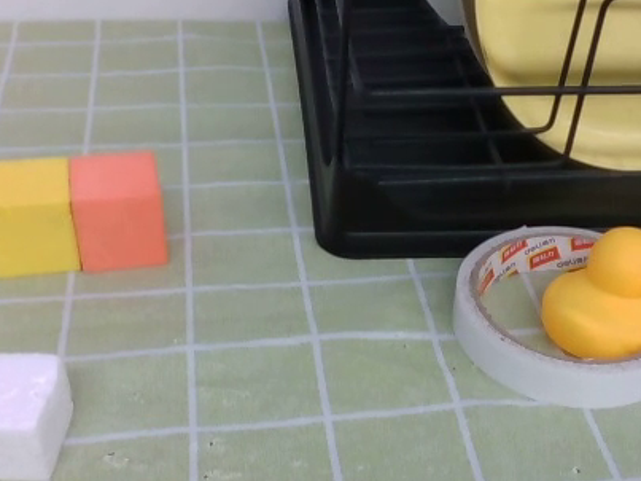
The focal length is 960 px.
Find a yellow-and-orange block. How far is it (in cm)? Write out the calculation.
Position in the image: (83, 212)
Edges: (67, 157), (75, 270)
Size in pixels = √((75 - 67)² + (270 - 157)²) = 113 px
Physical size ≈ 5.0 cm
Distance from the camera = focal length · physical size / size in pixels = 960 · 5.0 / 113 = 42.5 cm
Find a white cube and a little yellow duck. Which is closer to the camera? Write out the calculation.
White cube: at (5, 411), depth ≈ 32.3 cm
Little yellow duck: at (598, 308), depth ≈ 38.1 cm
Compare the depths: 32.3 < 38.1
Closer: white cube
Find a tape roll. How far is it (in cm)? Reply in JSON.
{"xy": [570, 383], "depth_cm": 36.6}
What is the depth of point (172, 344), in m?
0.39
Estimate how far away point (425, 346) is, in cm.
39.6
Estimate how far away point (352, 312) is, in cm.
41.2
